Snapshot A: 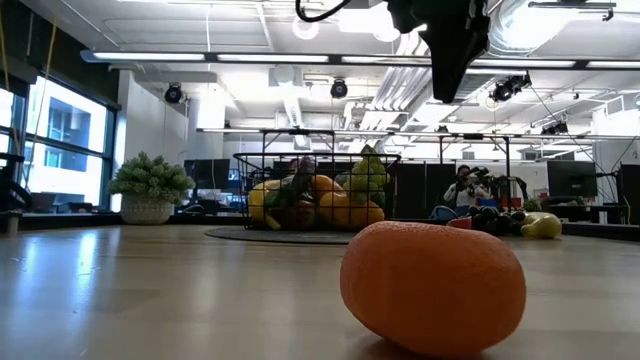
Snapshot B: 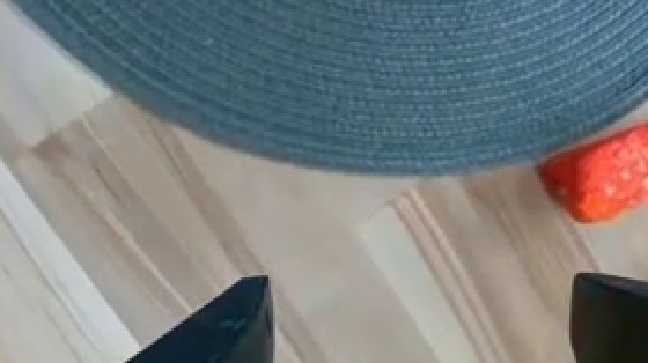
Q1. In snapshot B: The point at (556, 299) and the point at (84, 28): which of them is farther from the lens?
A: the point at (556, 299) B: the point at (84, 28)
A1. A

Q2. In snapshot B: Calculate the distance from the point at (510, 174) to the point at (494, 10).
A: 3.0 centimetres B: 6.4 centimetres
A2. B

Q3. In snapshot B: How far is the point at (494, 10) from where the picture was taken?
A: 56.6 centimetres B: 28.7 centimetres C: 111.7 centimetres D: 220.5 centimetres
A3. B

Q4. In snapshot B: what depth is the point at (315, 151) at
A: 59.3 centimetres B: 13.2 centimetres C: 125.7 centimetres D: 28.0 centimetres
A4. D

